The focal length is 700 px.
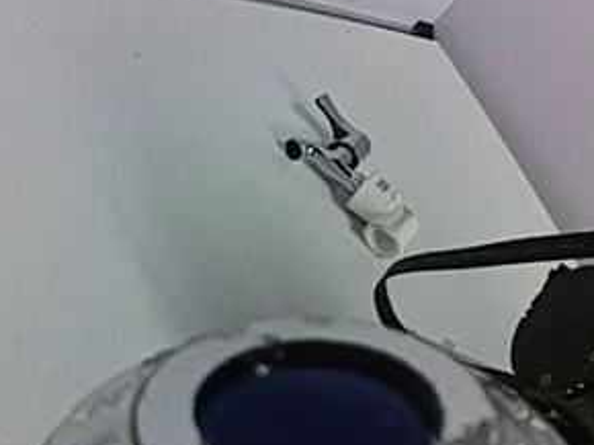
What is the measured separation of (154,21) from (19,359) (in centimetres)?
34.1

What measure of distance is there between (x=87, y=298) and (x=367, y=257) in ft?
0.78

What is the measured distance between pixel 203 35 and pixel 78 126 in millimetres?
187

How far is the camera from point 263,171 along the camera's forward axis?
53.6cm

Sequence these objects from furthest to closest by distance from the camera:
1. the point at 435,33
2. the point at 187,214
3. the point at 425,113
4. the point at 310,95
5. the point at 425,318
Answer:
the point at 435,33
the point at 425,113
the point at 310,95
the point at 425,318
the point at 187,214

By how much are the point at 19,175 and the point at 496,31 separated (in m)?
0.66

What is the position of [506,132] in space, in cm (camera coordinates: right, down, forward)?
(26.6, -11.7, 85.6)

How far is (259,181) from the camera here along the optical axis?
52.8 centimetres

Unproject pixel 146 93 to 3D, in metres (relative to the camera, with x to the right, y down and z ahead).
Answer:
(-0.114, -0.099, 0.519)

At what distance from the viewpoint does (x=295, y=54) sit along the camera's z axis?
667 mm

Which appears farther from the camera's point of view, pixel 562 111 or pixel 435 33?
pixel 435 33

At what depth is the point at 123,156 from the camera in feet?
1.53

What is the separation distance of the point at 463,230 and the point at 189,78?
289 mm

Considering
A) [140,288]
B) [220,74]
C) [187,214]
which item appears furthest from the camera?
[220,74]

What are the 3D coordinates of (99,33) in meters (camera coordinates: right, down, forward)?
(-0.157, -0.152, 0.531)

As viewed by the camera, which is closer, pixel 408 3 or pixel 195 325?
pixel 195 325

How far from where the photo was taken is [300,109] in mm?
616

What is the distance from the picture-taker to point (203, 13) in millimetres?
626

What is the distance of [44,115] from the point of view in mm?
451

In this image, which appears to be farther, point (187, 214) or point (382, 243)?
point (382, 243)

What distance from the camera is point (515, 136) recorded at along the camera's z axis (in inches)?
33.34

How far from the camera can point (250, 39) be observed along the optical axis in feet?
2.11

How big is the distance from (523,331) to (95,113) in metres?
0.33
